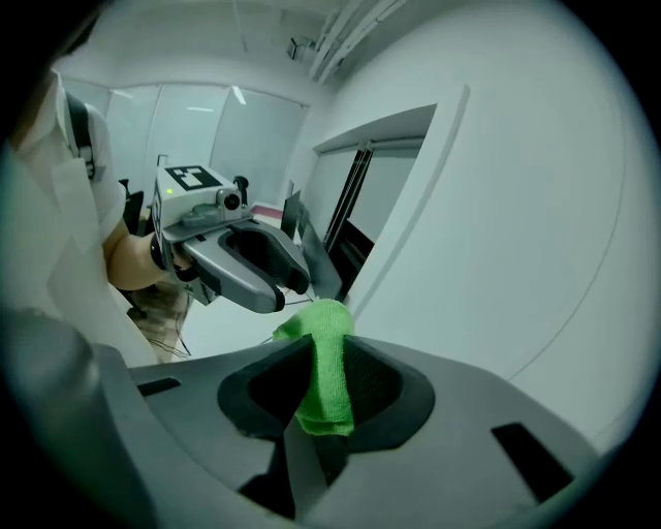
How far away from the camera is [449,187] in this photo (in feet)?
1.19

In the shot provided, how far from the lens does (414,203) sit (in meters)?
0.45

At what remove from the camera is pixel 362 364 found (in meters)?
0.08

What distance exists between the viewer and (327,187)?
1587 mm

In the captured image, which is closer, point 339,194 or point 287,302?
point 287,302

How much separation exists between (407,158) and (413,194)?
464mm

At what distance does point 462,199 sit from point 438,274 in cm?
21.3

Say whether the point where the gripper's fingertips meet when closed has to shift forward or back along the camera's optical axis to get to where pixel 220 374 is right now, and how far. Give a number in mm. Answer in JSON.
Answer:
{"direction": "back", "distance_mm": 60}

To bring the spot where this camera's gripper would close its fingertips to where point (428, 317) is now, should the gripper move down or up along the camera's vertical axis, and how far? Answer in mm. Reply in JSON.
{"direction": "down", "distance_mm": 103}

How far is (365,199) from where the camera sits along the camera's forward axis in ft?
3.41

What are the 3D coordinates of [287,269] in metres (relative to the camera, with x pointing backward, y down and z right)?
(-0.133, 0.006, -0.037)

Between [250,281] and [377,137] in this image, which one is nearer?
[250,281]

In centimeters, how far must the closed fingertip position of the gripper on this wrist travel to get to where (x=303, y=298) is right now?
73.8

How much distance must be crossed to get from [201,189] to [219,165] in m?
2.67

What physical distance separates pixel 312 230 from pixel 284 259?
0.96m

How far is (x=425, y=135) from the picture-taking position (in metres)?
0.57

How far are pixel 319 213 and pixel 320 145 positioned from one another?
3.029ft

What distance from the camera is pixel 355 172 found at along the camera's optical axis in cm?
114.5

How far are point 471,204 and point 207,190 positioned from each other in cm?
52.2

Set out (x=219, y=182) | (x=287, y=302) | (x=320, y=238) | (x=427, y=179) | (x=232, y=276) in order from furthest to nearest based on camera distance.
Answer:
(x=320, y=238), (x=287, y=302), (x=427, y=179), (x=219, y=182), (x=232, y=276)

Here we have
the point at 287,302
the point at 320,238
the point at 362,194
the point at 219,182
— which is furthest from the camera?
the point at 320,238

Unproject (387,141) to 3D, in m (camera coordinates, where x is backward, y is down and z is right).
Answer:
(-0.826, -0.774, 0.367)

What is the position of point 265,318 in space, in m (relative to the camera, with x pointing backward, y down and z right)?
(-0.628, 0.246, -0.279)

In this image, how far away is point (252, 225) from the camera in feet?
0.53

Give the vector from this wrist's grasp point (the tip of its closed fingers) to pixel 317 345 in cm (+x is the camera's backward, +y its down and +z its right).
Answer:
(0.6, 0.5, -0.2)

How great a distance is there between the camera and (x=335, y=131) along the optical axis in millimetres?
1235

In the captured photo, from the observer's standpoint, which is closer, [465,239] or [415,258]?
[465,239]
